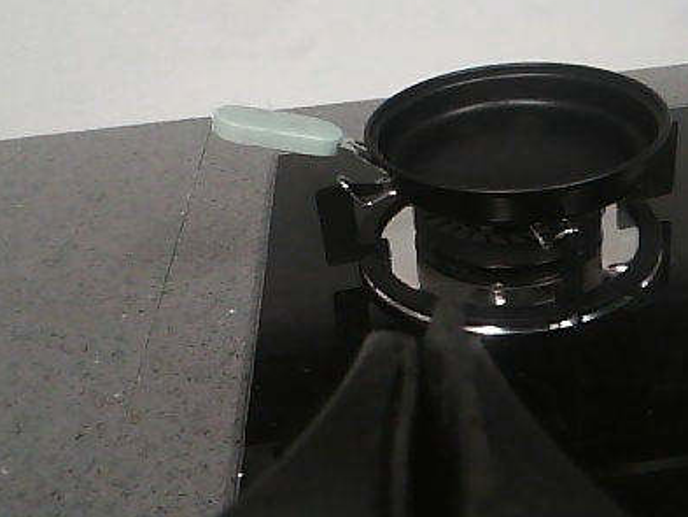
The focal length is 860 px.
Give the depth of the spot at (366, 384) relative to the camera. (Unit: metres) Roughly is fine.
0.10 metres
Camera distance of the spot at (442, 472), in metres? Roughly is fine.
0.10 metres
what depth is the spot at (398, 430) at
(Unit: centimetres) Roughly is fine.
9 centimetres
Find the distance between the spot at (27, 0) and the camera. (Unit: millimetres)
692 millimetres
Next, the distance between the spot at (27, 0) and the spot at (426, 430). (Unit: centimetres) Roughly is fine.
68 centimetres
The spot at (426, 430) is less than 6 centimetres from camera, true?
no
